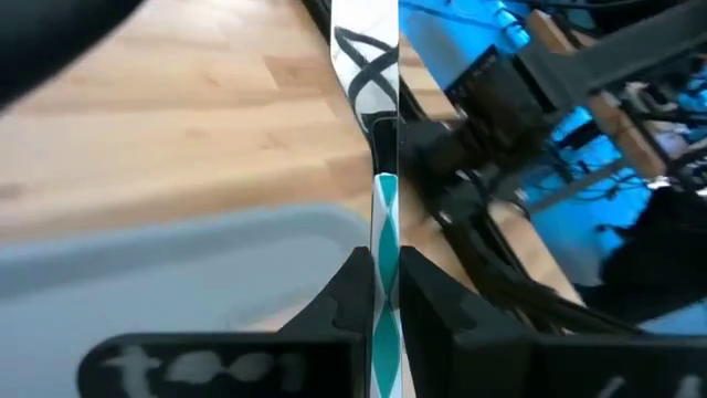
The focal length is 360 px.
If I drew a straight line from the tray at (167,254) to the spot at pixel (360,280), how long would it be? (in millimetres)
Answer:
178
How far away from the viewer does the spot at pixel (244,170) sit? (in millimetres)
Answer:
287
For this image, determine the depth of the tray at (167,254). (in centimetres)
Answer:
21.6
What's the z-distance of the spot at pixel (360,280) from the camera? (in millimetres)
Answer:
82
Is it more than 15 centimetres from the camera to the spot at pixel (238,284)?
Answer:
Yes.
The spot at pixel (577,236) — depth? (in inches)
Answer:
98.0
